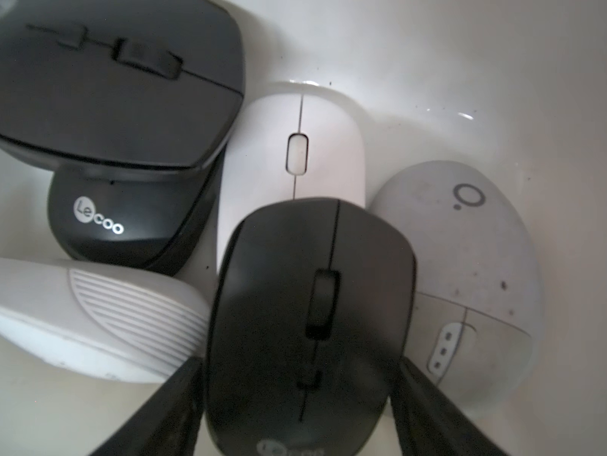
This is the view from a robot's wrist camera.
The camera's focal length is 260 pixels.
- How far away from the viewer does the spot at pixel (191, 203) sit, in cm? Number only.
= 9.8
- Can you tell if the spot at pixel (519, 265) is more than 20 cm away from the camera? True or false?
= False
- Say how far the spot at pixel (306, 160) is from the spot at pixel (519, 265). Give it in cm. Number only.
= 8.6
- Camera-to-spot at pixel (212, 421) range, in cm? Number only.
= 7.4
